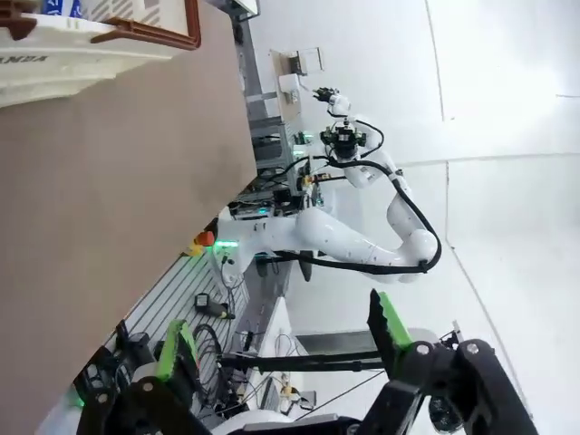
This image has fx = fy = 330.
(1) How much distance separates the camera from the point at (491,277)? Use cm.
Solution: About 322.0 centimeters.
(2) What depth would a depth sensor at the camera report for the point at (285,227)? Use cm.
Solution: About 103.6 centimeters.
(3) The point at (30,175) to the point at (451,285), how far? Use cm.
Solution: About 379.1 centimeters.
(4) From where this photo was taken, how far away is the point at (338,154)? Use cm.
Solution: About 112.8 centimeters.
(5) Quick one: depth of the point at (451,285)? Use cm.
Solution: About 334.8 centimeters.
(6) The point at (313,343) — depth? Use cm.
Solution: About 113.6 centimeters.
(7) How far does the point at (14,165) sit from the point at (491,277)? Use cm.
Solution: About 398.8 centimeters.
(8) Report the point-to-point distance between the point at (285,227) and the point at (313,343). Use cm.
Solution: About 44.4 centimeters.
